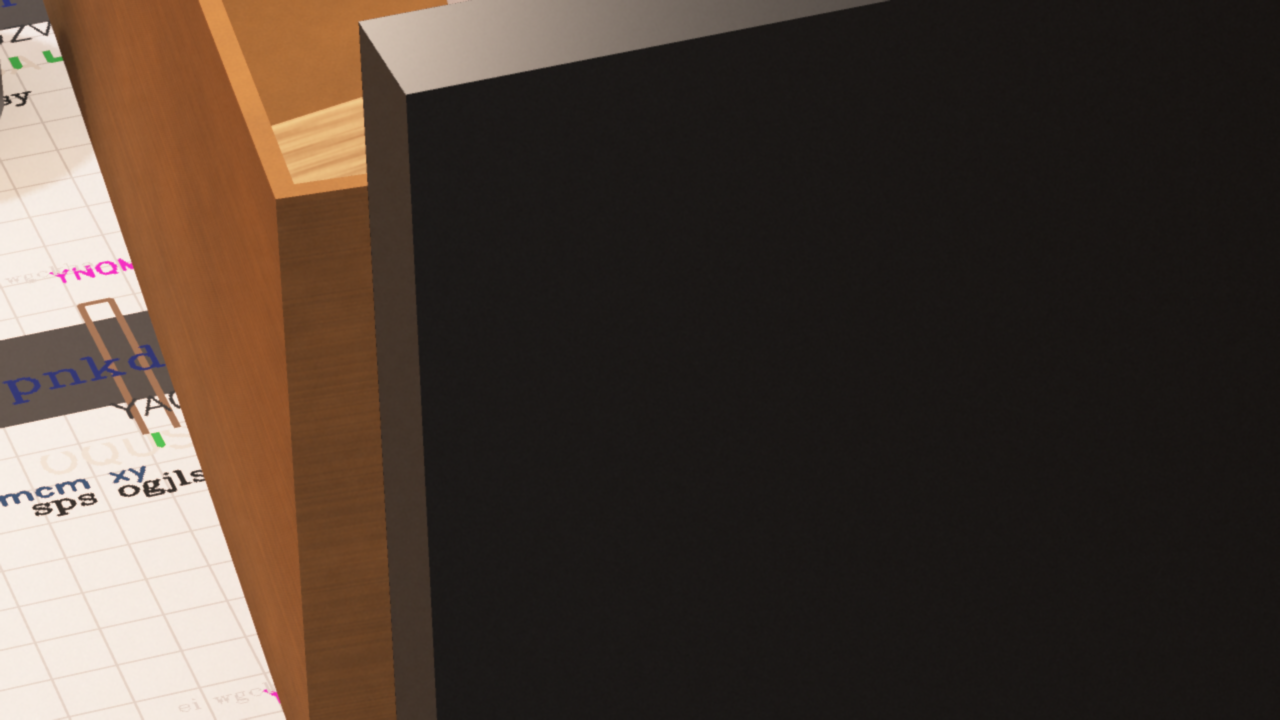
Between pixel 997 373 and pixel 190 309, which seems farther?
pixel 190 309

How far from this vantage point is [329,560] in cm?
129.6

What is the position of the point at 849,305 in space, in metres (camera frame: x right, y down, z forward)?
(0.028, -0.007, 0.737)

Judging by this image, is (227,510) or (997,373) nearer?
(997,373)

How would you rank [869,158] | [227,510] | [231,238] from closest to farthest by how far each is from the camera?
[869,158], [231,238], [227,510]

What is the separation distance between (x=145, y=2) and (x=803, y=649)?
2.247ft

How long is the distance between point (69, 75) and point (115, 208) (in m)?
0.080

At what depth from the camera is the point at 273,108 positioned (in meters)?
1.606

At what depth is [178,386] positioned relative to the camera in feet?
4.847

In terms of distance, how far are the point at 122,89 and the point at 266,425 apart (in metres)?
0.212

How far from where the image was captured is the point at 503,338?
721 millimetres

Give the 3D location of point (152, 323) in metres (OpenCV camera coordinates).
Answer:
(-0.133, -0.010, 1.514)

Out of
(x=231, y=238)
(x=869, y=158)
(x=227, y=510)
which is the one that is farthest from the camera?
(x=227, y=510)

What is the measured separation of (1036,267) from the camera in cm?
74.5

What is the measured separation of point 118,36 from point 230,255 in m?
0.176

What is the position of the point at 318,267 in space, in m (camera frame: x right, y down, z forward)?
(-0.072, -0.021, 1.253)

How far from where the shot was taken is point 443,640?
2.437 feet

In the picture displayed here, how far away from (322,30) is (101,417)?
0.681ft

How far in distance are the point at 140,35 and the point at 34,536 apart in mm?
133

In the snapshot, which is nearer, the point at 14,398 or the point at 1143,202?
the point at 1143,202

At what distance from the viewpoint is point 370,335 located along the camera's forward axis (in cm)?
126.6

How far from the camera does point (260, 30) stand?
5.397 ft

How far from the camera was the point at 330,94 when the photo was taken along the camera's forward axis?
1.612 m
